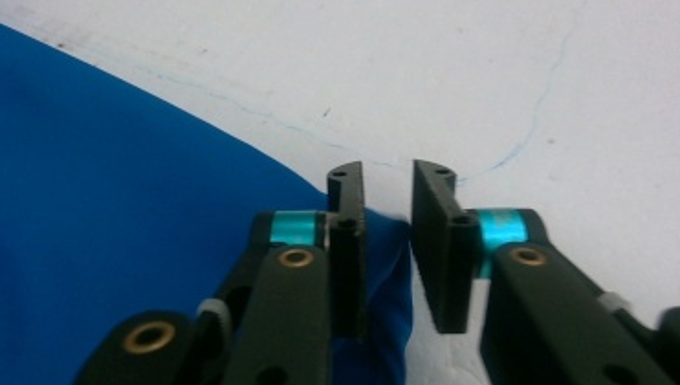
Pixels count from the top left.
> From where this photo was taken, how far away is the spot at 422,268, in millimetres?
97 millimetres
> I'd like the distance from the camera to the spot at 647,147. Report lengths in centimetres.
13.8 centimetres
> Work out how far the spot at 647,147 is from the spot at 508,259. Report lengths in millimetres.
109 millimetres
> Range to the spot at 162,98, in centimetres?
18.1 centimetres
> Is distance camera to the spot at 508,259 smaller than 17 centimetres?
yes
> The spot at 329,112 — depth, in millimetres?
164 millimetres
